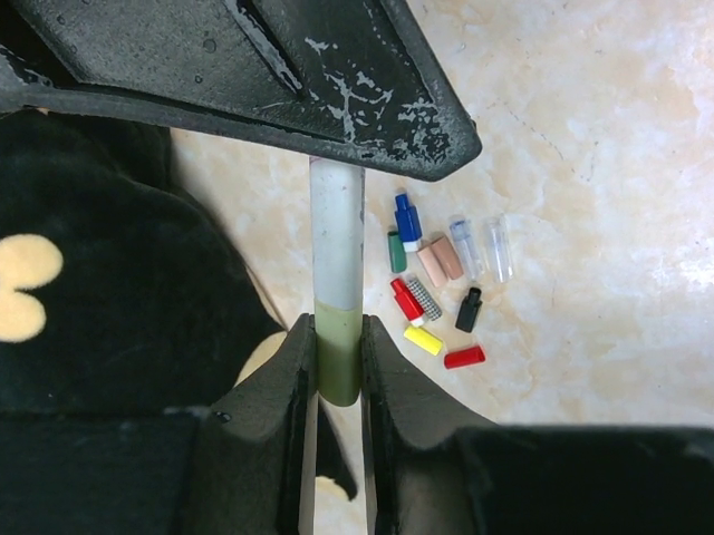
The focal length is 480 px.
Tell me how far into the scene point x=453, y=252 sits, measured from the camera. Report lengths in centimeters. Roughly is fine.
34 cm

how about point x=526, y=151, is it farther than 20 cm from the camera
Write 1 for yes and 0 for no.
1

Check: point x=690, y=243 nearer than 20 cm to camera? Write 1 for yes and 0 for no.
0

